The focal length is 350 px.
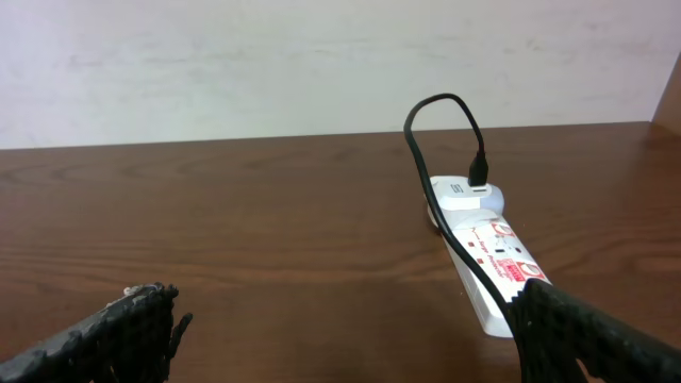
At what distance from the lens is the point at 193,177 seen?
0.511 m

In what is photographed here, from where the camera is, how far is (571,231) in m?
0.370

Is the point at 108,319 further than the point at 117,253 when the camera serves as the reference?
No

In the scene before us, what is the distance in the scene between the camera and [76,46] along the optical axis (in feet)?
1.764

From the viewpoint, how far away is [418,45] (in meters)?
0.538

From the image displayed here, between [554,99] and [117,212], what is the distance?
2.270 ft

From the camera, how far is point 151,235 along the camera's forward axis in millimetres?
396

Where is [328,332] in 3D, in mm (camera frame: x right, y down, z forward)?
(-7, 115, 278)

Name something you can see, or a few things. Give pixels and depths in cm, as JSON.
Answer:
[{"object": "strip", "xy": [492, 255], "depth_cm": 30.7}]

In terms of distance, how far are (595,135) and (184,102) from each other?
689 millimetres

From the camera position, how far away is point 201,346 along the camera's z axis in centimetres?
27.2

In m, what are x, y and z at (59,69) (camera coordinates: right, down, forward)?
(-0.452, -0.196, 0.556)

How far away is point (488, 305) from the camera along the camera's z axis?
266 millimetres

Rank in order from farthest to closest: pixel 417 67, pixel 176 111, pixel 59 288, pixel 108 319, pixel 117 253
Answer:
pixel 176 111 > pixel 417 67 > pixel 117 253 > pixel 59 288 > pixel 108 319

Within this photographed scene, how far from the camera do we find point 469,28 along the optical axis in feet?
1.722

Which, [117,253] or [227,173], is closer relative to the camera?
[117,253]

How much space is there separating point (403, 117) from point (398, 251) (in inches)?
12.41

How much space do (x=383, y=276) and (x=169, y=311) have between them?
0.837 ft
